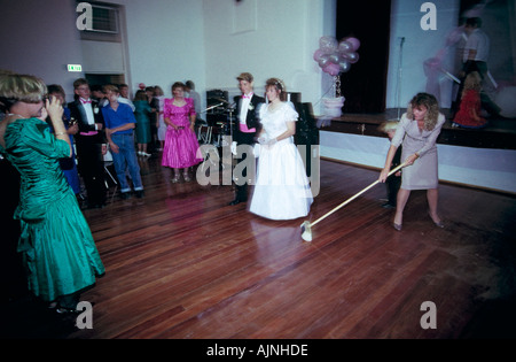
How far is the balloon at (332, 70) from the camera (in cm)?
571.7
